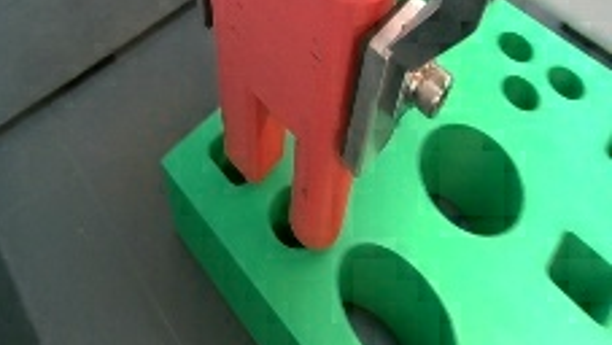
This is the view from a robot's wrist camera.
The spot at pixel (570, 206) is 5.0 centimetres above the table.
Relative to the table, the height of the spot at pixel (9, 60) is 2.5 centimetres.
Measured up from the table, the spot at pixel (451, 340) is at 4.6 centimetres.
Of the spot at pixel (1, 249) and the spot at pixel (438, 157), the spot at pixel (1, 249) is lower.
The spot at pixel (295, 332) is 5.0 centimetres above the table.
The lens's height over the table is 21.9 centimetres.
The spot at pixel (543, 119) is 5.0 centimetres above the table.
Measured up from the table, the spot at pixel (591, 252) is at 4.9 centimetres.
